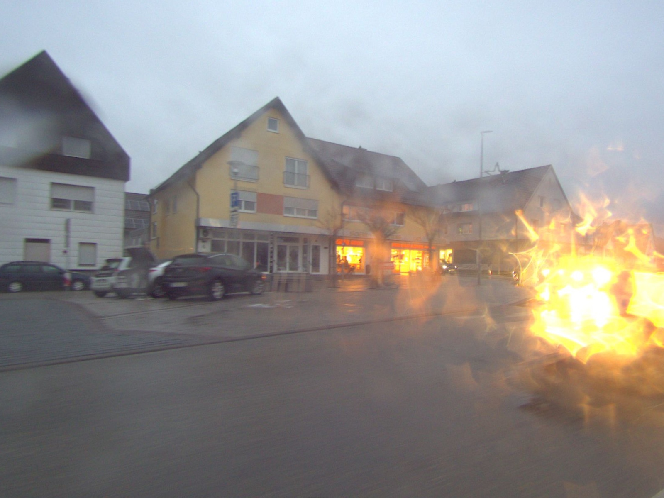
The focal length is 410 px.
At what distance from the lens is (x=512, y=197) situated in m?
47.9

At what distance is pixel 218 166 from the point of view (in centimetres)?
2703

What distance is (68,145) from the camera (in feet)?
77.1

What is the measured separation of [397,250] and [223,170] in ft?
55.5

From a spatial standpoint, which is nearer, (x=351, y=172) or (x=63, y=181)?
(x=63, y=181)

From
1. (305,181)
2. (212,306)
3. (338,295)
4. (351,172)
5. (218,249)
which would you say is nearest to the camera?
(212,306)

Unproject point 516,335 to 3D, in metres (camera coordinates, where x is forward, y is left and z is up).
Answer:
(7.66, -3.41, -1.54)

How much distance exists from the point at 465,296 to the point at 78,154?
74.7 ft

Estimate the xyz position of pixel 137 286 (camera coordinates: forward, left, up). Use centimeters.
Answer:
(1216, 589, -110)

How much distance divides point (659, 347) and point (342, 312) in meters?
5.86

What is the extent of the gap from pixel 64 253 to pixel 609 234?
73543 mm

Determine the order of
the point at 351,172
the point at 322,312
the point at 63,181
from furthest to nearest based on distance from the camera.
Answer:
the point at 351,172 > the point at 63,181 > the point at 322,312

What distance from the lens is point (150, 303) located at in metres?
10.1

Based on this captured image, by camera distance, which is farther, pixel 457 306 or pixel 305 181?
pixel 305 181

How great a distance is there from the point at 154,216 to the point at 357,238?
17.1m

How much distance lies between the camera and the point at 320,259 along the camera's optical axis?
1251 inches

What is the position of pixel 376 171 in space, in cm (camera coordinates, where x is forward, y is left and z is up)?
(3545, -382, 646)

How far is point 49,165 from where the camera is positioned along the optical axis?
73.8ft

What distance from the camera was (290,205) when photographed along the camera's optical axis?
30516mm

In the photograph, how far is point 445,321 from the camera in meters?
8.73

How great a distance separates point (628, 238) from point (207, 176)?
66089 mm

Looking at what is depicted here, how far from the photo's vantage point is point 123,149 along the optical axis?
973 inches

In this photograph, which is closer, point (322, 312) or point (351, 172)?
point (322, 312)
